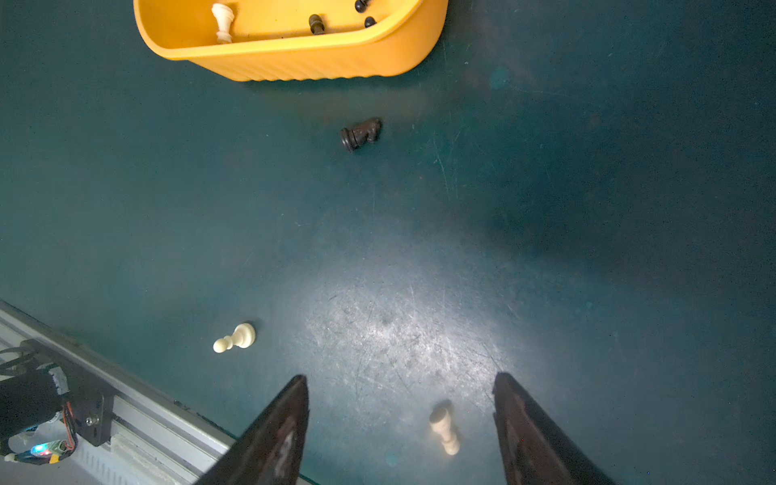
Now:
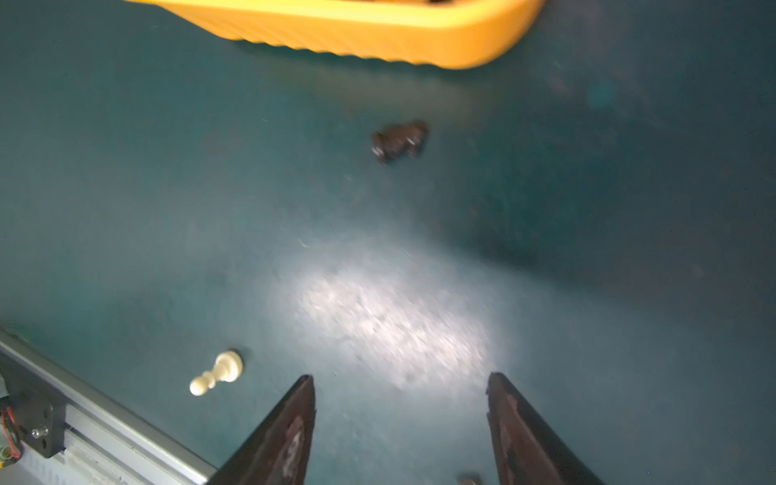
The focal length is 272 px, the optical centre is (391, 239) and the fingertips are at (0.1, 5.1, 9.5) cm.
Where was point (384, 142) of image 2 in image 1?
[349, 134]
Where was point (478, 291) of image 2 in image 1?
[430, 239]
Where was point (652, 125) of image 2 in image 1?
[537, 93]
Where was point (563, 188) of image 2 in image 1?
[482, 149]
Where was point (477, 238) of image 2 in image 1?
[425, 198]
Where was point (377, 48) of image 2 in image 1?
[338, 69]
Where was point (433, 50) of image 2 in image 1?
[373, 62]
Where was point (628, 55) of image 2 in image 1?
[513, 48]
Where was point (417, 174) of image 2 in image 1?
[377, 156]
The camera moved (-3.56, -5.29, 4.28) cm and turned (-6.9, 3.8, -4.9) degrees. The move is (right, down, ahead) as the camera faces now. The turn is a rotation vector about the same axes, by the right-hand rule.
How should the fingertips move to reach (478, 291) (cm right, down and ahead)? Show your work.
In image 1: (430, 239)
Lens distortion: small
Corrected for the turn = (430, 239) rotated by (6.9, -3.8, 4.9) degrees = (413, 209)
Disparity in y = 209 − 291 = -82 px
Pixels from centre = 209 − 239 = -30 px
Depth = (focal length × move down − pixels from centre × move ahead) ÷ disparity = (272 × (-5.29) − (-30) × 4.28) ÷ (-82) = (-1438.88 − (-128.4)) ÷ (-82) = -1310.48 ÷ (-82) = 16.0 cm
Right of the camera ≈ 5.1 cm
Down from the camera ≈ 2.9 cm
Offset = (right, down, depth) − fingertips = (5.1, 2.9, 16.0) − (0.1, 5.1, 9.5) = (5.0, -2.2, 6.5) cm
Between the fingers? no
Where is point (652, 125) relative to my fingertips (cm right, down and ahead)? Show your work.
In image 1: (537, 93)
Lens distortion: small
Corrected for the turn = (537, 93) rotated by (6.9, -3.8, 4.9) degrees = (538, 67)
Disparity in x = 538 − 652 = -114 px
Pixels from centre = 538 − 391 = 147 px
Depth = (focal length × move right − pixels from centre × move ahead) ÷ disparity = (272 × (-3.56) − 147 × 4.28) ÷ (-114) = (-968.32 − 629.16) ÷ (-114) = -1597.48 ÷ (-114) = 14.0 cm
Right of the camera ≈ 13.5 cm
Down from the camera ≈ -5.5 cm
Offset = (right, down, depth) − fingertips = (13.5, -5.5, 14.0) − (0.1, 5.1, 9.5) = (13.4, -10.6, 4.5) cm
Between the fingers? no
